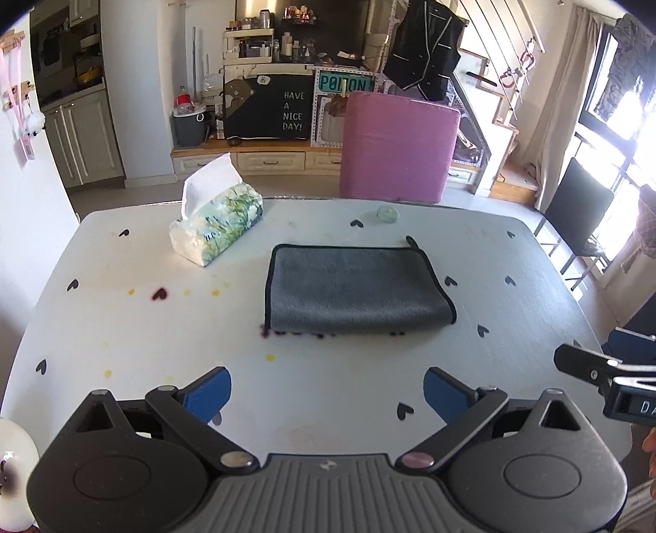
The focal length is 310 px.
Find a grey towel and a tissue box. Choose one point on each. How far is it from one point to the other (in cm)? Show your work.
Grey towel: at (320, 289), depth ~ 47.9 cm
Tissue box: at (201, 238), depth ~ 46.1 cm
Gap across the image ~ 21.0 cm
Depth gap = 47.9 - 46.1 = 1.8 cm
Straight-line distance = sqrt(gap across the image**2 + depth gap**2) = sqrt(21.0**2 + 1.8**2) = 21.1 cm
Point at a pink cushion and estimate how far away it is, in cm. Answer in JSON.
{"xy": [399, 141], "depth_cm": 167.6}
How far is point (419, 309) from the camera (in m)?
0.455
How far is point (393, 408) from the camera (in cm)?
38.0
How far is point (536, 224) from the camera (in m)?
2.172
